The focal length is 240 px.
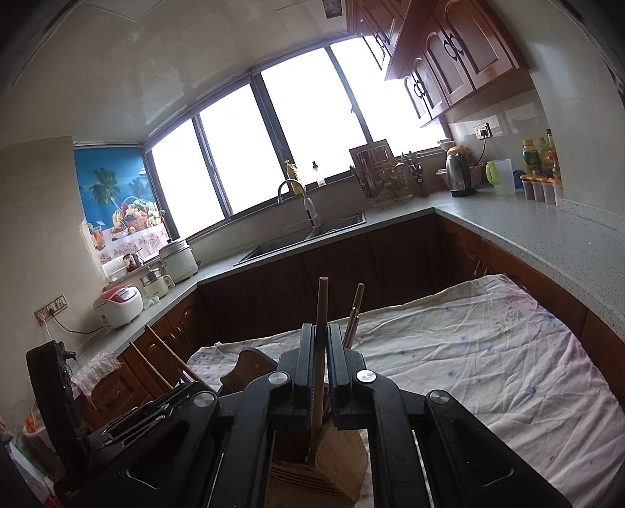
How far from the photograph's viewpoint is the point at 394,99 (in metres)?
1.463

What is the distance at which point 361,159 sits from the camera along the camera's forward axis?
136.5cm

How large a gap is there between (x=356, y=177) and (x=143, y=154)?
2.159 metres

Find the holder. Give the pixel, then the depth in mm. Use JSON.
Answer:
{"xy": [328, 465], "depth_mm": 136}

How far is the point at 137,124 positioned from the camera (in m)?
1.417

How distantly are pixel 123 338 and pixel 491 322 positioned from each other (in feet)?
4.405

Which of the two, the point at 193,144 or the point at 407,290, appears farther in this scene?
the point at 193,144

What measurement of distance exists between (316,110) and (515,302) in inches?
73.26

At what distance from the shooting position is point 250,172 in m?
1.860

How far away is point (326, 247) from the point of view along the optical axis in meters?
1.188

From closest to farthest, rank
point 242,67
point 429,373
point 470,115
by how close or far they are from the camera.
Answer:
point 429,373
point 470,115
point 242,67

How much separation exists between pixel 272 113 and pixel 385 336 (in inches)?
75.23

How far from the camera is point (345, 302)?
1.290 m

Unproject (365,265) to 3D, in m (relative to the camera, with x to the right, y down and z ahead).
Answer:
(0.241, -0.013, 1.194)

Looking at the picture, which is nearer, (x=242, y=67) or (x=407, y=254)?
(x=407, y=254)

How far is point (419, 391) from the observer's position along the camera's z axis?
280 millimetres

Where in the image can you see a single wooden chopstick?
[321, 313]

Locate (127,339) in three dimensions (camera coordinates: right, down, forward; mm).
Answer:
(-864, 325, 804)

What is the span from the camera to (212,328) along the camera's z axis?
55.71 inches
